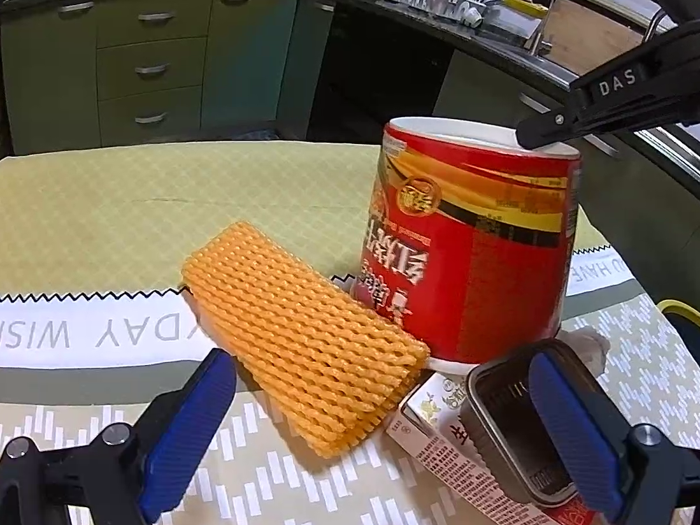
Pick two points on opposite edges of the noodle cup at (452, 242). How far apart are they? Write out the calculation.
Actual size ≈ 11.0 cm
Edge pixels: (366, 227), (570, 263)
Size in pixels = √((570 - 366)² + (263 - 227)²) = 207 px
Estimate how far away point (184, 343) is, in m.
0.19
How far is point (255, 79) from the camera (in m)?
1.59
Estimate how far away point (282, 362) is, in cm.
18.4
